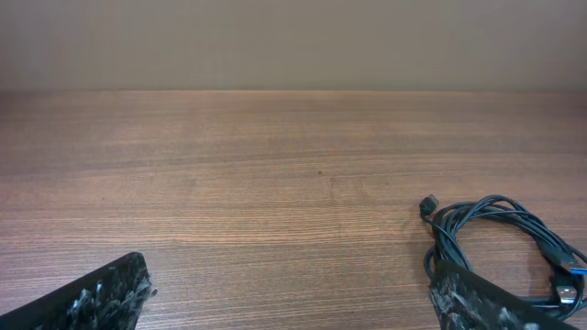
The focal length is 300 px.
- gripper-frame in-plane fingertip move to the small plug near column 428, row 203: 14.8 centimetres to the right / 10.7 centimetres down
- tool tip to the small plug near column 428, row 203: 27.3 centimetres
